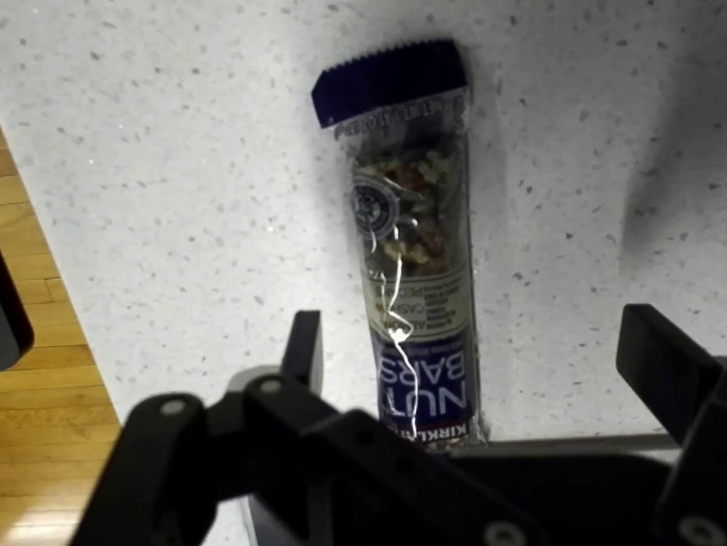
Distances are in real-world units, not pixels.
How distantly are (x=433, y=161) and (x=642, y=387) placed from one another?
84mm

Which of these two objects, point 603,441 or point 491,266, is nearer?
point 491,266

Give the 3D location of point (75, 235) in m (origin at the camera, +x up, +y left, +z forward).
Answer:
(0.013, 0.104, 0.200)

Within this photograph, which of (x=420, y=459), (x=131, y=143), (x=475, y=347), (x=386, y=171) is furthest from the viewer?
(x=475, y=347)

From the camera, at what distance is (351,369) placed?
0.215 meters

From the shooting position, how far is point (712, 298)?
0.190 m

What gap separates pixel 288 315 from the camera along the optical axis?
0.207 m

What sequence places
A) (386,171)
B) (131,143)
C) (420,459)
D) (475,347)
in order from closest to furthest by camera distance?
1. (420,459)
2. (386,171)
3. (131,143)
4. (475,347)

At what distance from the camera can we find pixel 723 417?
0.092 metres

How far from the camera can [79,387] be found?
1426 millimetres

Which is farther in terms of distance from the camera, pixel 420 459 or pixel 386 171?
pixel 386 171

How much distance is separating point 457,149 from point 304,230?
6.0 centimetres

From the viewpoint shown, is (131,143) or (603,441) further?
(603,441)

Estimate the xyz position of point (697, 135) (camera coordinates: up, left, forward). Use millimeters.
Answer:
(42, -101, 167)

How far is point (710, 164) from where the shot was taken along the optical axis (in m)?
0.170

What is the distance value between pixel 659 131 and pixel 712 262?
0.165 feet

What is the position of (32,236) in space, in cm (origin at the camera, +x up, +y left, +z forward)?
(7.8, 72.1, 120.7)

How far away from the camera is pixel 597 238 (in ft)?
0.603

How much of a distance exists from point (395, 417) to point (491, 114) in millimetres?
110

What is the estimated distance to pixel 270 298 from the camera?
204mm

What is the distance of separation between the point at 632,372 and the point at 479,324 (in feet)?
0.198

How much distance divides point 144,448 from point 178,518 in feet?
0.043

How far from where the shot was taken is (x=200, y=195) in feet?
0.619
